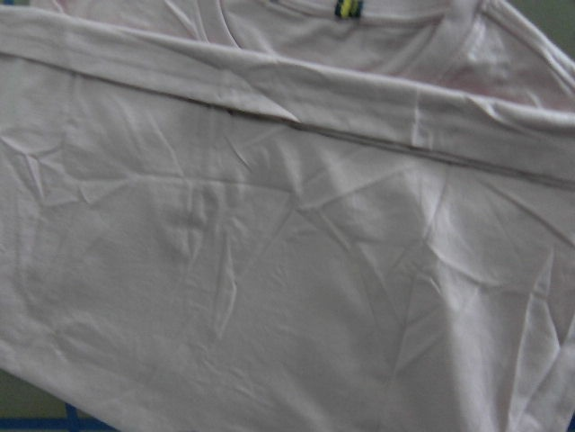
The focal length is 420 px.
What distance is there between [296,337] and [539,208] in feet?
0.56

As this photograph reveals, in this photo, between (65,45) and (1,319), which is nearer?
(65,45)

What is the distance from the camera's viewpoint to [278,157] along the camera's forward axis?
281 mm

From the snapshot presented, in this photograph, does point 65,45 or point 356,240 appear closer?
point 356,240

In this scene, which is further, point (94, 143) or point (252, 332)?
point (94, 143)

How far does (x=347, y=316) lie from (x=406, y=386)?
5.8cm

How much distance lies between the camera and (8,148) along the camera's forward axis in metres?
0.33

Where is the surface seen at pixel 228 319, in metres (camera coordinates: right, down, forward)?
(-0.043, 0.075, 0.296)

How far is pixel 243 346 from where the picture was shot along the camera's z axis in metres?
0.29

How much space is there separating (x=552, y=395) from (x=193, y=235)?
0.25 meters

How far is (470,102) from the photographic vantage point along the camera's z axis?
0.817ft

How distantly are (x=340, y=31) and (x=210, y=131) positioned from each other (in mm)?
109

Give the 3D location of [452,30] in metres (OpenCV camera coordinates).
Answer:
(0.099, -0.111, 0.251)

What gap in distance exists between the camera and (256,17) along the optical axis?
11.03 inches

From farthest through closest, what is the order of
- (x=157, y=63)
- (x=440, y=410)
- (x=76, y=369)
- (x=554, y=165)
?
(x=76, y=369) > (x=157, y=63) > (x=440, y=410) > (x=554, y=165)

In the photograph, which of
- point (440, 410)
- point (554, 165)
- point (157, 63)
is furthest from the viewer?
point (157, 63)

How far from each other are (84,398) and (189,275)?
13.3 cm

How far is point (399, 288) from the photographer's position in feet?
0.87

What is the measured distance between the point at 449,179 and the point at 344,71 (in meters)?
0.10

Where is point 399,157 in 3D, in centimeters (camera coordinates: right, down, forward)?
(7.0, -3.6, 26.2)

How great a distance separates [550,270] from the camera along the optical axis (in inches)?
9.60

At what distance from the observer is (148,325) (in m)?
0.31

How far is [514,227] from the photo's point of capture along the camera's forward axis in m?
0.25
